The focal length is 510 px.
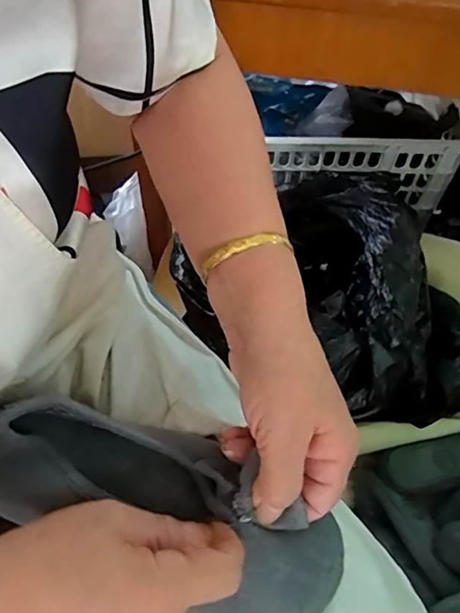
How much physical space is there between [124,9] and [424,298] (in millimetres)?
554

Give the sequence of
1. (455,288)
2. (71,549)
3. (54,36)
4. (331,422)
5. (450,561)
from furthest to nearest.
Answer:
1. (455,288)
2. (450,561)
3. (331,422)
4. (71,549)
5. (54,36)

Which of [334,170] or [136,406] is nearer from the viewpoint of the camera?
[136,406]

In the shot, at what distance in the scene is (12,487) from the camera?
30.6 cm

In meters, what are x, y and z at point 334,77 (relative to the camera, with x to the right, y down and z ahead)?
(0.120, -0.263, 0.573)

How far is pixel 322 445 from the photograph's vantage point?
0.279 m

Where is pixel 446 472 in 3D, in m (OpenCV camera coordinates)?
(0.304, 0.233, 0.740)

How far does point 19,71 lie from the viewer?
0.203m

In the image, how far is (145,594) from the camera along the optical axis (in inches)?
9.31

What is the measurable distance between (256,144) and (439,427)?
58.1 centimetres

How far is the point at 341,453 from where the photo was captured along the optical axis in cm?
28.1

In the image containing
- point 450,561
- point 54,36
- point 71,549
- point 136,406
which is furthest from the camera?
point 450,561

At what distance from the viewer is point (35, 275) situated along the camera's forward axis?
0.262 m

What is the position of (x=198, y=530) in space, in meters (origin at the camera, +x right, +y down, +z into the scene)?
(-0.018, 0.126, 0.291)

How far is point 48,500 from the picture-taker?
0.306 metres

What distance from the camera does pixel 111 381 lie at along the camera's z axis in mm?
382

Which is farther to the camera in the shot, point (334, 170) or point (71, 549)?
point (334, 170)

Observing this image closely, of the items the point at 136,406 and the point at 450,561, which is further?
the point at 450,561

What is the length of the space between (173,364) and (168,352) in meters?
0.012

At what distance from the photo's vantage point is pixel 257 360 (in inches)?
10.90

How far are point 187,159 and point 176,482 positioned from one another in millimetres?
206

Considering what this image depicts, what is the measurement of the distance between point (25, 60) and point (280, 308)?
17.3 centimetres
